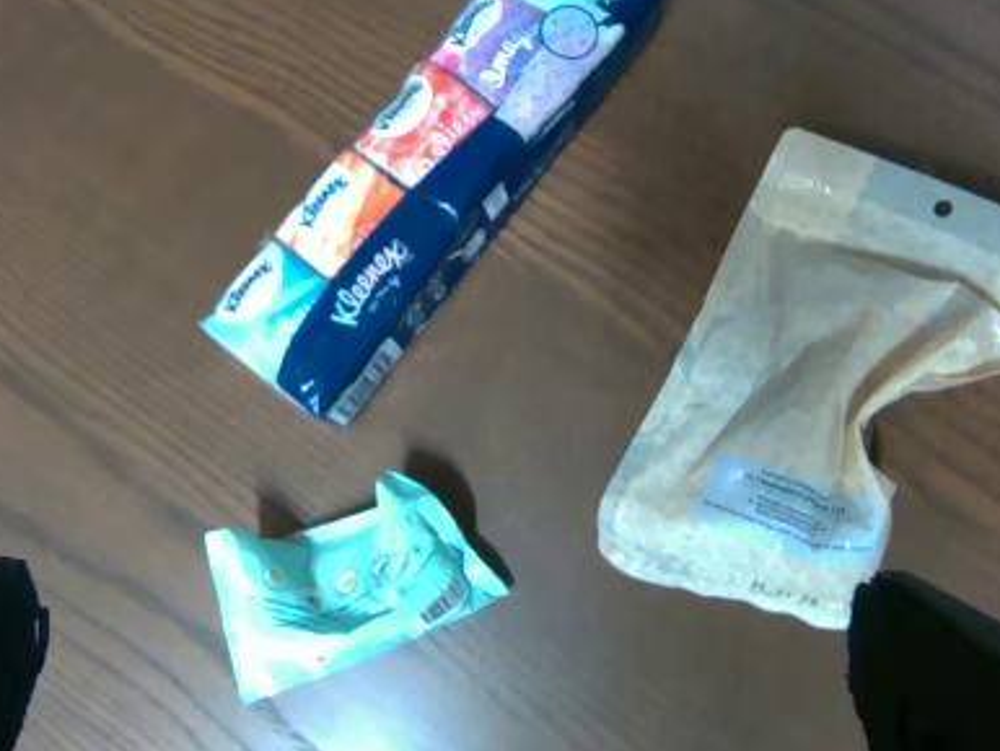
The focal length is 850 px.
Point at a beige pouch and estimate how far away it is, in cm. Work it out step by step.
Position in the image: (895, 288)
Edge pixels: (759, 603), (962, 193)
Apparent size = sqrt((962 - 759)^2 + (603 - 193)^2) = 458 px
Physical size ≈ 20.3 cm
Depth = focal length * physical size / apparent size = 850 * 20.3 / 458 = 37.7 cm
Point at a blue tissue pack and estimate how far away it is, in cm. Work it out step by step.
Position in the image: (493, 104)
Edge pixels: (382, 111), (511, 211)
Apparent size = sqrt((511 - 382)^2 + (211 - 111)^2) = 163 px
Physical size ≈ 7.9 cm
Depth = focal length * physical size / apparent size = 850 * 7.9 / 163 = 41.2 cm
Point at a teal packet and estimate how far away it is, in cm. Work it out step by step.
Position in the image: (338, 591)
Edge pixels: (225, 619), (466, 539)
Apparent size = sqrt((466 - 225)^2 + (619 - 539)^2) = 254 px
Physical size ≈ 11.1 cm
Depth = focal length * physical size / apparent size = 850 * 11.1 / 254 = 37.1 cm
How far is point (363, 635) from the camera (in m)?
0.362
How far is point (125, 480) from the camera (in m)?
0.427
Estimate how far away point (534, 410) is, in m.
0.412
